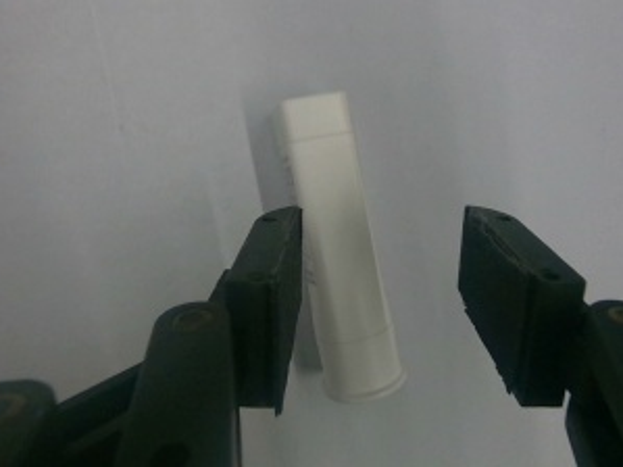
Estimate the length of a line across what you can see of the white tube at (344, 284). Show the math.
Actual size ≈ 8.9 cm
Opposite edges: (307, 97), (367, 398)
Size in the image = √((367 - 307)² + (398 - 97)²) = 307 px
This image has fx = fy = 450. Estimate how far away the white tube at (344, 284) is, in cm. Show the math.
Distance from the camera = focal length × actual size / size in the image = 450 × 8.9 / 307 = 13.0 cm
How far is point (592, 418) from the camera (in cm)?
6.5
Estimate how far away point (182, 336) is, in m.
0.064
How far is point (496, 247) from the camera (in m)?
0.084
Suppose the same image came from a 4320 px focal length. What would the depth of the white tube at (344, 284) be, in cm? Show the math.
Distance from the camera = focal length × actual size / size in the image = 4320 × 8.9 / 307 = 125.2 cm
